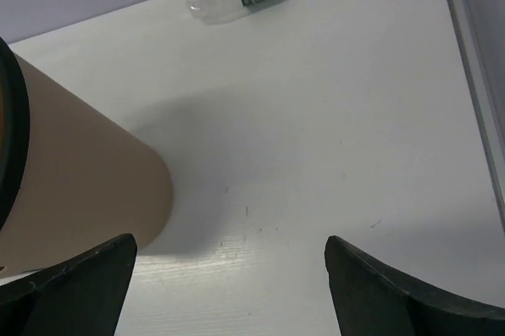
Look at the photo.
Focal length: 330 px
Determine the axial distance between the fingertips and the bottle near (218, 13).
Approx. 40.5 centimetres

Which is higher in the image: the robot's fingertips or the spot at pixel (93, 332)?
The robot's fingertips

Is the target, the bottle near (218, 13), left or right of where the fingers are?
Left

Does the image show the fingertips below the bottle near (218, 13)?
Yes

